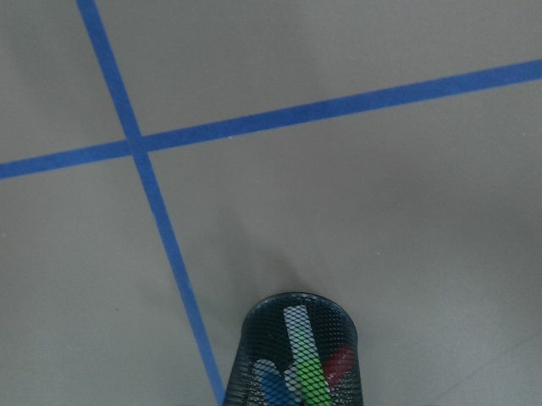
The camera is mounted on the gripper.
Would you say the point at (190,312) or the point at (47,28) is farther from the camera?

the point at (190,312)

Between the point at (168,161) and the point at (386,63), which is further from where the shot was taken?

the point at (168,161)

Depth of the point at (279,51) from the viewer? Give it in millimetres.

approximately 201 millimeters

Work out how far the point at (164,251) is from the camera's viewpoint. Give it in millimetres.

approximately 258 millimeters

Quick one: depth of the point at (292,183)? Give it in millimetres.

approximately 229 millimeters

